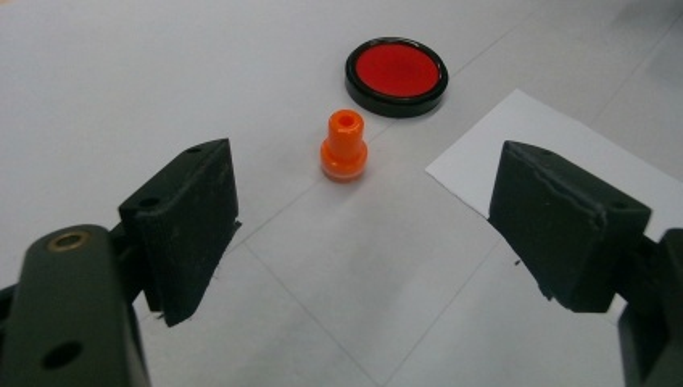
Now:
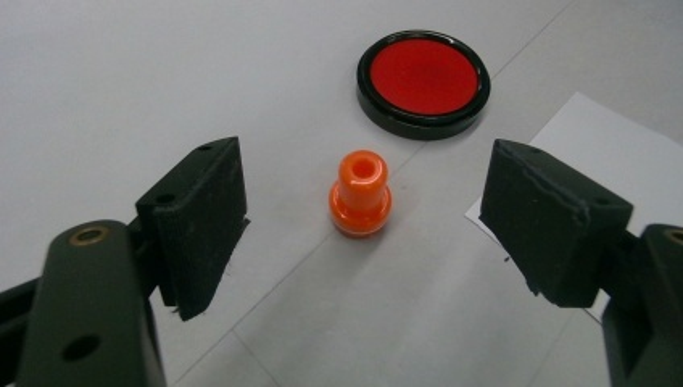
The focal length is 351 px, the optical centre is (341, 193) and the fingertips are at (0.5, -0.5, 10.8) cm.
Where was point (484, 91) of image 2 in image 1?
[443, 80]
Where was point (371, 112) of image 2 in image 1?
[355, 95]
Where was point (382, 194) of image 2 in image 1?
[360, 145]
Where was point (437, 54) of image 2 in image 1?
[407, 54]
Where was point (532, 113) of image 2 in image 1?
[481, 102]
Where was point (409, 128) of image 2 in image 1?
[385, 107]
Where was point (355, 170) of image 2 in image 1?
[340, 122]
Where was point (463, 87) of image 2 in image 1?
[427, 78]
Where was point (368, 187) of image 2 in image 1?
[349, 134]
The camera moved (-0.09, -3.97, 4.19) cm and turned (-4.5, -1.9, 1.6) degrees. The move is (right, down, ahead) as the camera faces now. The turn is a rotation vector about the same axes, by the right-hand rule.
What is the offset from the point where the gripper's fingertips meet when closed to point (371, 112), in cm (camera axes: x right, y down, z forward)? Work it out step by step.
Same point in image 1: (355, 95)
Lens distortion: small
Without the rotation = (355, 95) rotated by (4.5, 1.9, -1.6) degrees = (364, 64)
Shift in y = 64 − 112 = -48 px
Pixels from centre = 64 − 193 = -129 px
Depth = (focal length × move down − pixels from centre × move ahead) / shift = (351 × (-3.97) − (-129) × 4.19) / (-48) = (-1393.47 − (-540.51)) / (-48) = -852.96 / (-48) = 17.8 cm
Right of the camera = (x − centre x) × depth / focal length = (371 − 341) × 17.8 / 351 = 1.5 cm
Down from the camera = (y − centre y) × depth / focal length = (112 − 193) × 17.8 / 351 = -4.1 cm
Offset = (right, down, depth) − fingertips = (1.5, -4.1, 17.8) − (0.5, -0.5, 10.8) = (1.0, -3.6, 7.0) cm
Between the fingers? no
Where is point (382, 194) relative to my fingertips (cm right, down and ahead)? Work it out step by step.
Same point in image 1: (360, 145)
Lens distortion: small
Without the rotation = (360, 145) rotated by (4.5, 1.9, -1.6) degrees = (370, 116)
Shift in y = 116 − 194 = -78 px
Pixels from centre = 116 − 193 = -77 px
Depth = (focal length × move down − pixels from centre × move ahead) / shift = (351 × (-3.97) − (-77) × 4.19) / (-78) = (-1393.47 − (-322.63)) / (-78) = -1070.84 / (-78) = 13.7 cm
Right of the camera = (x − centre x) × depth / focal length = (382 − 341) × 13.7 / 351 = 1.6 cm
Down from the camera = (y − centre y) × depth / focal length = (194 − 193) × 13.7 / 351 = 0.0 cm
Offset = (right, down, depth) − fingertips = (1.6, 0.0, 13.7) − (0.5, -0.5, 10.8) = (1.1, 0.5, 2.9) cm
Between the fingers? no
